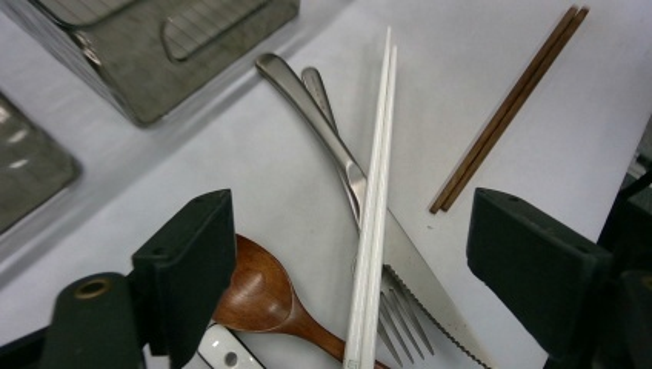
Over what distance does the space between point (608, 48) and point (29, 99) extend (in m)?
0.44

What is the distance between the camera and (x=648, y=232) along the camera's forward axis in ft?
0.91

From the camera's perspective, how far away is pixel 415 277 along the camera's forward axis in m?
0.17

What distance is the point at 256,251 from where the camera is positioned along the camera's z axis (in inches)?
6.78

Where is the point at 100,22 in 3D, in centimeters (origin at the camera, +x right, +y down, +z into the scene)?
(-9.4, -6.8, 13.8)

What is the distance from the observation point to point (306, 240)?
191 millimetres

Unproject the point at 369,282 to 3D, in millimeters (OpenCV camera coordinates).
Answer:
(23, 51, 175)

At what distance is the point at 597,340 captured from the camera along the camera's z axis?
66 millimetres

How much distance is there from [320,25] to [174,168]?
0.507ft

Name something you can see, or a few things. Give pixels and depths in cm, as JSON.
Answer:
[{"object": "white desk", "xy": [254, 162], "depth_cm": 20.6}, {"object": "steel knife", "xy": [362, 191], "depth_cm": 19.3}, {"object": "wooden spoon", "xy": [257, 295], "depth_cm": 16.1}]

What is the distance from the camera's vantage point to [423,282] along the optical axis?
0.17 metres

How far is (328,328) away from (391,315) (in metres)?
0.03

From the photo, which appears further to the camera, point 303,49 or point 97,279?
point 303,49

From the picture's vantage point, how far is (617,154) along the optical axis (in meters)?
0.24

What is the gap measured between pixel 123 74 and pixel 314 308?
0.15 m

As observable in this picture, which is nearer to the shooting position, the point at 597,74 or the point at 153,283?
the point at 153,283

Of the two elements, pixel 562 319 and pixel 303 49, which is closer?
pixel 562 319

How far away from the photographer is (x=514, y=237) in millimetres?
81
